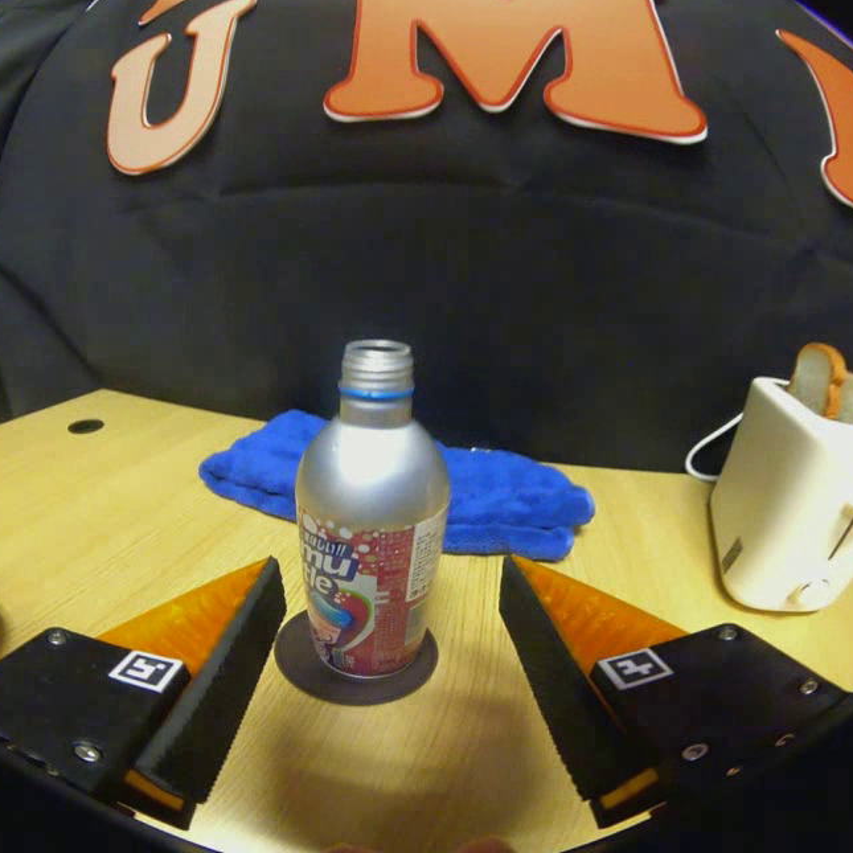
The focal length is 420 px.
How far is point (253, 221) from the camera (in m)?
0.41
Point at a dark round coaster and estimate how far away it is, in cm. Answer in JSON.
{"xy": [333, 685], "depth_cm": 15.9}
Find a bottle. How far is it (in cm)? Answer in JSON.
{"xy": [374, 491], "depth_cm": 12.8}
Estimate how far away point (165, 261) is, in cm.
46.8
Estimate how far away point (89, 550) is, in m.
0.25
